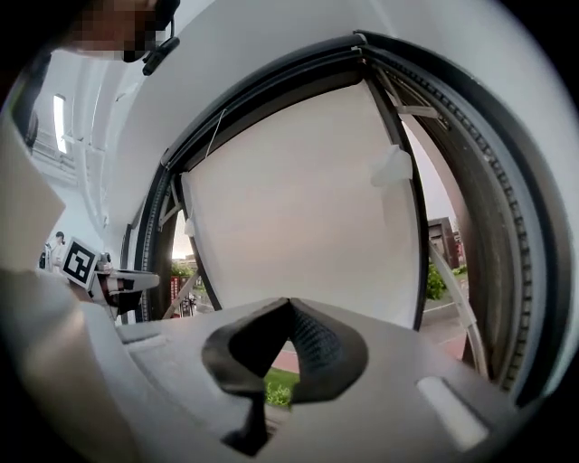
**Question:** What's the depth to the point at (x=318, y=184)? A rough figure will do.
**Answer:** Approx. 14 in.

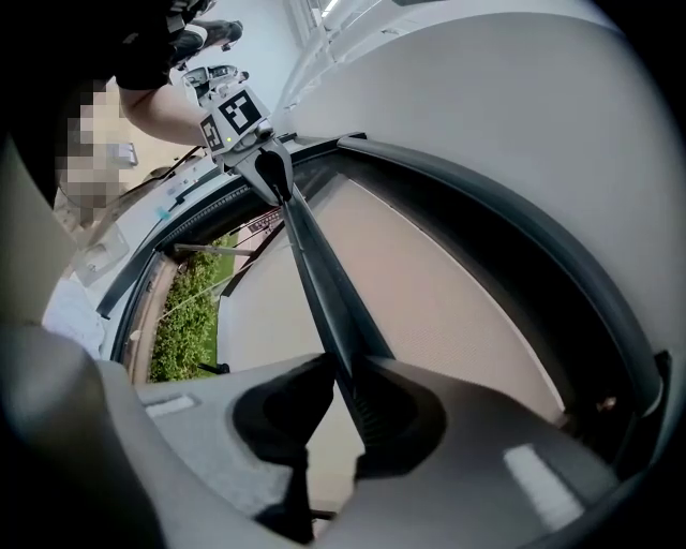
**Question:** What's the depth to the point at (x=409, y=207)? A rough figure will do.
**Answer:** Approx. 12 in.

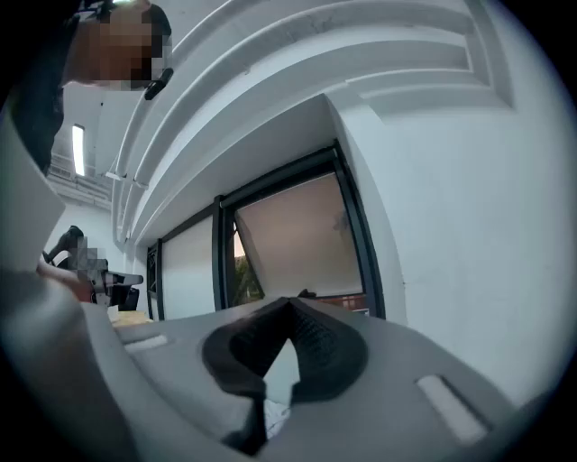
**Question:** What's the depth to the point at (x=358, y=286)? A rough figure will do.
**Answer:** Approx. 31 in.

